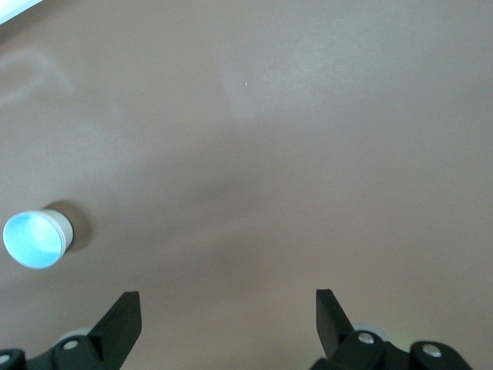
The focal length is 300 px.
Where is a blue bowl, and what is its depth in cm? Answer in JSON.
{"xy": [32, 239], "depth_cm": 63.6}
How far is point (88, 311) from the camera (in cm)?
70.9
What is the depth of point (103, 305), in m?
0.701
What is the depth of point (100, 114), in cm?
59.2
